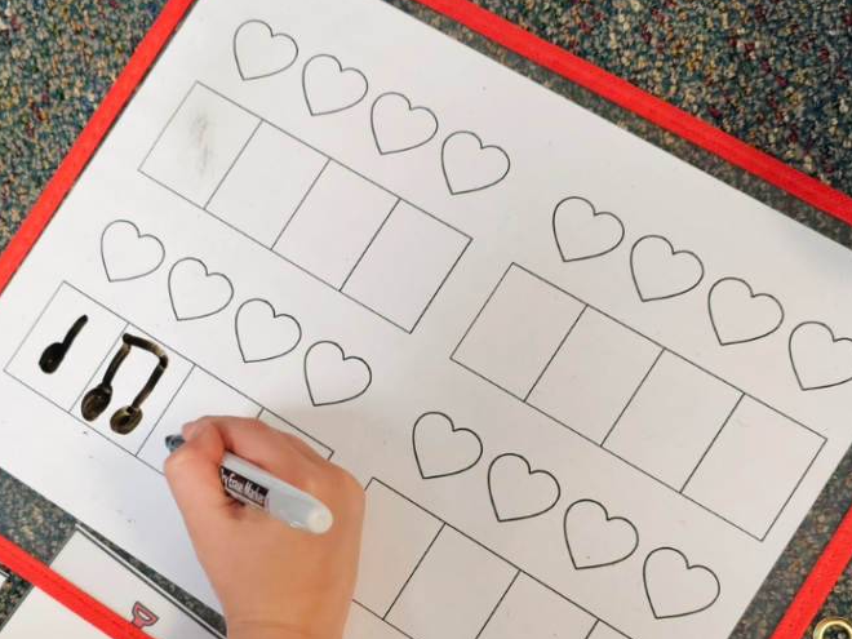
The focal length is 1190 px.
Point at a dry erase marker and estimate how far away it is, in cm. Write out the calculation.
Position in the image: (267, 492)
Opposite edges: (168, 438), (329, 527)
Span in the image = √((329 − 168)² + (527 − 438)²) = 184 px
Real span ≈ 5.9 cm
Depth = focal length × real span ÷ span in the image = 1190 × 5.9 ÷ 184 = 38.2 cm
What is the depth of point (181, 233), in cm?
45.1
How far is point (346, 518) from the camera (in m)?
0.407
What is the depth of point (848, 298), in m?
0.420
